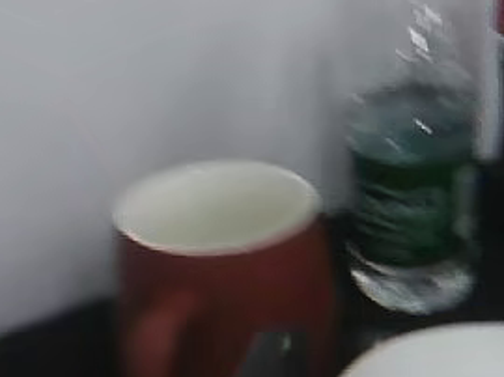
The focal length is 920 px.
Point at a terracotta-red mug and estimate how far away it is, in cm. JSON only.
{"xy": [224, 258], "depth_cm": 30.1}
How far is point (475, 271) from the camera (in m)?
0.414
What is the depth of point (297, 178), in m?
0.349
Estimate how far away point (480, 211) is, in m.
0.471
